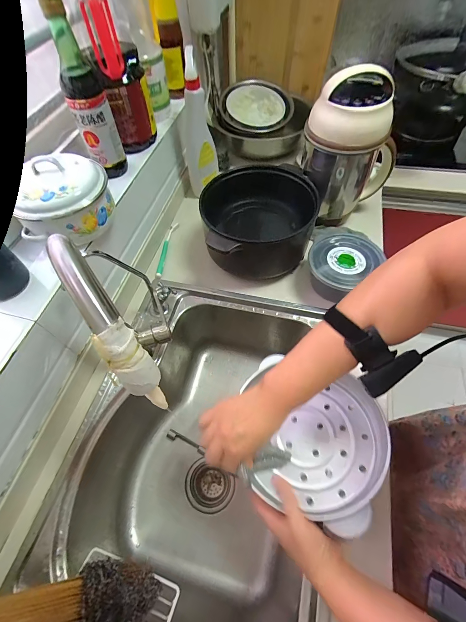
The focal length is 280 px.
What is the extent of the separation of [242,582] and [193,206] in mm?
913

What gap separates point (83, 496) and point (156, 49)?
1008mm

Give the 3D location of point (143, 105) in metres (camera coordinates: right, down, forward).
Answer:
(-0.191, -0.433, 0.602)

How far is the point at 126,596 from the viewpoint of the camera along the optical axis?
0.33 metres

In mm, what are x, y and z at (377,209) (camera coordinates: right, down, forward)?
(406, -282, 807)

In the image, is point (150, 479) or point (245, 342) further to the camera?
point (245, 342)

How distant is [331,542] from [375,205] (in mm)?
791

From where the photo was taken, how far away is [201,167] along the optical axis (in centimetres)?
77.9

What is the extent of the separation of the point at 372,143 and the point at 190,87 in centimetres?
42.4

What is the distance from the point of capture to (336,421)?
459 mm

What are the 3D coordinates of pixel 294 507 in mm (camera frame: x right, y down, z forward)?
(81, 261, 357)

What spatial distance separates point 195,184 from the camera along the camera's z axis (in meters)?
0.83

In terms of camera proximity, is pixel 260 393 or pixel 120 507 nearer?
pixel 260 393

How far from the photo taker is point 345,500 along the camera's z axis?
394 mm

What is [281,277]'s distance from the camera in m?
0.65

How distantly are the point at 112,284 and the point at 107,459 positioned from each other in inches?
16.24

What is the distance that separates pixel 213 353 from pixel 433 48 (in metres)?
1.14

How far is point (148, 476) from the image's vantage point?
1.987ft

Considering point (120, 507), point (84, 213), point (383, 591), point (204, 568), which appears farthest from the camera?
point (120, 507)

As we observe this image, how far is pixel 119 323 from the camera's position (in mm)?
216

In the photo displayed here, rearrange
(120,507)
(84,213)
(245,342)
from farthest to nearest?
(245,342) > (120,507) > (84,213)

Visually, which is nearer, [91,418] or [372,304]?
[372,304]

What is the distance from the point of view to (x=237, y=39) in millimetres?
1019
